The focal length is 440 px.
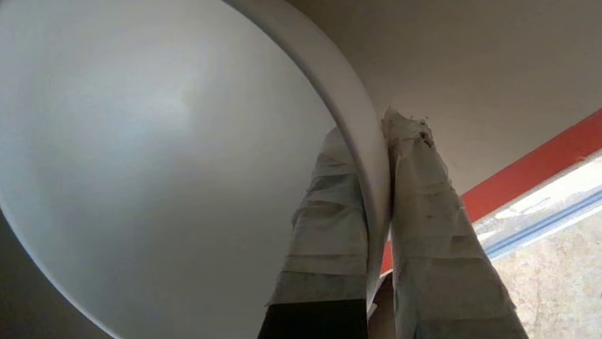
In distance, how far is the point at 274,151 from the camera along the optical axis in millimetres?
160

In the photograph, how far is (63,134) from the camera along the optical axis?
15.5cm

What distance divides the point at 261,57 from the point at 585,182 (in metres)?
0.26

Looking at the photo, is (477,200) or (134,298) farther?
(134,298)

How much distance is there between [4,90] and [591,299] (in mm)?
709

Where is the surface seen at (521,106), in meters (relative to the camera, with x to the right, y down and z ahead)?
(0.068, -0.019, 0.126)

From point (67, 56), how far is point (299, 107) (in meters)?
0.07

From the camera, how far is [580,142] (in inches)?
4.41

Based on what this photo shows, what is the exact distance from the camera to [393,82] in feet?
0.49

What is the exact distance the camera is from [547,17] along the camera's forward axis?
117 mm

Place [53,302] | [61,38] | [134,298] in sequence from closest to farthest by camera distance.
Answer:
[61,38], [134,298], [53,302]

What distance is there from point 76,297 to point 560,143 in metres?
0.16

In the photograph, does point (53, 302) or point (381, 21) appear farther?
point (53, 302)

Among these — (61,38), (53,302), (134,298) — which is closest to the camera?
(61,38)

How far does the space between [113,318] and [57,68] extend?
8.5cm

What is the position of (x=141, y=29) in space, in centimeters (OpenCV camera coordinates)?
(-5.0, -4.4, 13.8)

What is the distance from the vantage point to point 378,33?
14.7 cm

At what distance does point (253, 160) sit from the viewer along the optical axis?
6.47 inches

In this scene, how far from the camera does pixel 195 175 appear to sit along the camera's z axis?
0.17 meters

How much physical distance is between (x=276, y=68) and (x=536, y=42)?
0.265ft

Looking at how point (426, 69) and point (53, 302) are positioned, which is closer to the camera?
point (426, 69)

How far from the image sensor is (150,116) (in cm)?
16.2

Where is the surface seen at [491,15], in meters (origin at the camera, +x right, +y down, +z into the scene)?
(0.058, -0.047, 0.125)
